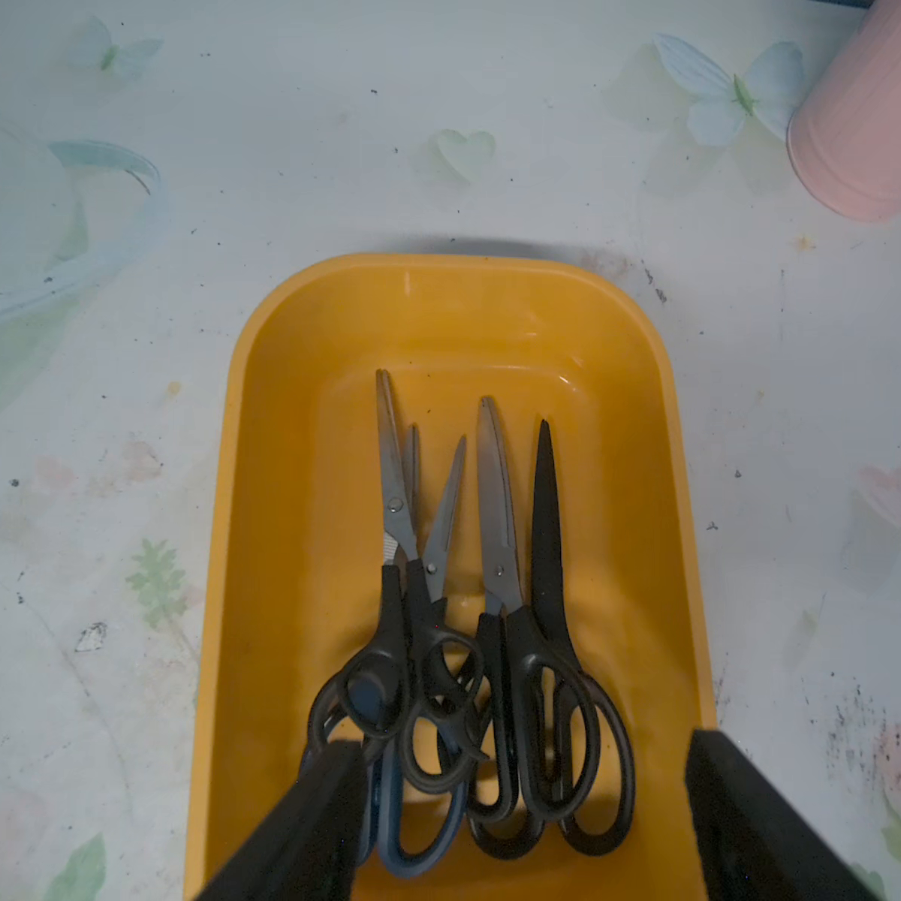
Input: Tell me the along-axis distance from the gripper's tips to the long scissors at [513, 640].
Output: 99 mm.
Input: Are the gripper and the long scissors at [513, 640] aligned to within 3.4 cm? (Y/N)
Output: N.
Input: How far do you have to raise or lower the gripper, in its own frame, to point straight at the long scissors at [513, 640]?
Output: Down: 70 mm.
